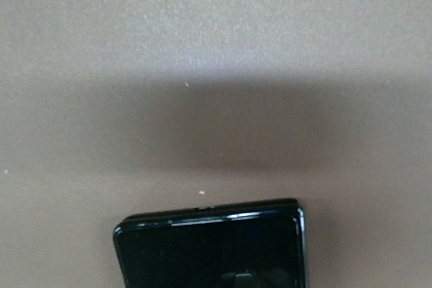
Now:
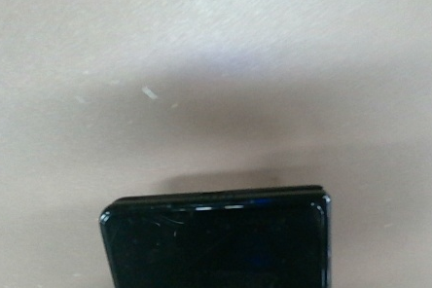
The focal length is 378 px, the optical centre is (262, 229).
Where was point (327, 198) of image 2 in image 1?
moved
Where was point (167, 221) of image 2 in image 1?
moved
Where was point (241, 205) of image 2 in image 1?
moved
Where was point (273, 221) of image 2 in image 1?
moved
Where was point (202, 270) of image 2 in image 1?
moved
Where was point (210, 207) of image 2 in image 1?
moved
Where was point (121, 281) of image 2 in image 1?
moved
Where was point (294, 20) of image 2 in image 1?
out of view
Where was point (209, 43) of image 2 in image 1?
out of view
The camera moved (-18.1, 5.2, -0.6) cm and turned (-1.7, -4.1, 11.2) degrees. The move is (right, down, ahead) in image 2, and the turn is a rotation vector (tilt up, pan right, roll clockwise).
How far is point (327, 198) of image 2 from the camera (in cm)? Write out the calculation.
In image 1: it moved, so can't triangulate
Estimated depth ~ 11.4 cm
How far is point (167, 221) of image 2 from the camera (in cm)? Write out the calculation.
In image 1: it moved, so can't triangulate
Estimated depth ~ 11.4 cm
